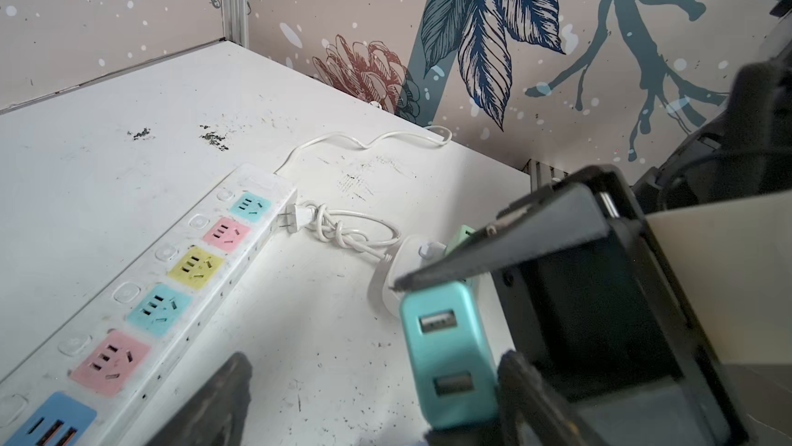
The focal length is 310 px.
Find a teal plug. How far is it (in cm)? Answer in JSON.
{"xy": [450, 352], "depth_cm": 10.1}
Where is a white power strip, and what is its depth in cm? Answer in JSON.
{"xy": [58, 412], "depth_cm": 19.8}
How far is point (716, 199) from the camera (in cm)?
14.5
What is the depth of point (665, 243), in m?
0.12
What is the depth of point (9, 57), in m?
0.42
